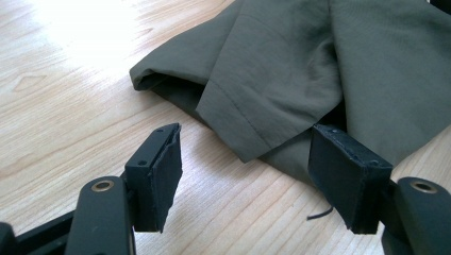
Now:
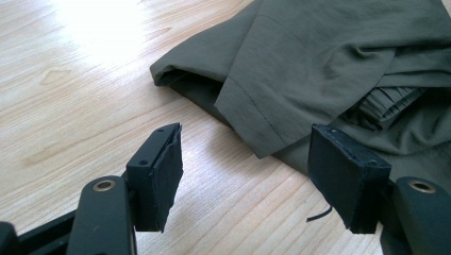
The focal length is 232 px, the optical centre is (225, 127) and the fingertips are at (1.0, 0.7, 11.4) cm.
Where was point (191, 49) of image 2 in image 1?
[172, 51]
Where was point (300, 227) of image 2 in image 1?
[288, 232]
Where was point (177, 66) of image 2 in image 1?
[156, 69]
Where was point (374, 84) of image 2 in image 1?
[356, 84]
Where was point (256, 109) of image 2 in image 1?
[239, 113]
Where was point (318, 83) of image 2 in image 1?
[302, 84]
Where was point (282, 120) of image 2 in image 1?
[266, 123]
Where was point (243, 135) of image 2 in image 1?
[226, 139]
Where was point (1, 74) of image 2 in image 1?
out of view
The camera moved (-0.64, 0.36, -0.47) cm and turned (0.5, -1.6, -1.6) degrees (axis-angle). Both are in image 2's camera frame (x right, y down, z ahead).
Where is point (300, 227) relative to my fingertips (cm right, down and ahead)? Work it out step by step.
Match in image 1: (288, 232)
Lens distortion: small
Corrected for the turn = (288, 232) rotated by (-0.5, 1.6, 1.6) degrees = (292, 237)
Disparity in y = 237 - 227 = 10 px
Pixels from centre = 237 - 127 = 110 px
Depth = (focal length · move down - pixels from centre · move ahead) / disparity = (232 · 0.36 - 110 · (-0.47)) / 10 = (83.52 - (-51.7)) / 10 = 135.22 / 10 = 13.5 cm
Right of the camera = (x - centre x) · depth / focal length = (300 - 225) · 13.5 / 232 = 4.4 cm
Down from the camera = (y - centre y) · depth / focal length = (227 - 127) · 13.5 / 232 = 5.8 cm
Offset = (right, down, depth) - fingertips = (4.4, 5.8, 13.5) - (1.0, 0.7, 11.4) = (3.4, 5.1, 2.1) cm
Would the fingertips close on that exact spot? no
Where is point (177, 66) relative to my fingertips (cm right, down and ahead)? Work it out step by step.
Match in image 1: (156, 69)
Lens distortion: small
Corrected for the turn = (156, 69) rotated by (-0.5, 1.6, 1.6) degrees = (165, 70)
Disparity in x = 165 - 177 = -12 px
Pixels from centre = 165 - 225 = -60 px
Depth = (focal length · move right - pixels from centre · move ahead) / disparity = (232 · (-0.64) - (-60) · (-0.47)) / (-12) = (-148.48 - 28.2) / (-12) = -176.68 / (-12) = 14.7 cm
Right of the camera = (x - centre x) · depth / focal length = (177 - 225) · 14.7 / 232 = -3.0 cm
Down from the camera = (y - centre y) · depth / focal length = (66 - 127) · 14.7 / 232 = -3.9 cm
Offset = (right, down, depth) - fingertips = (-3.0, -3.9, 14.7) - (1.0, 0.7, 11.4) = (-4.0, -4.6, 3.3) cm
Would the fingertips close on that exact spot? no
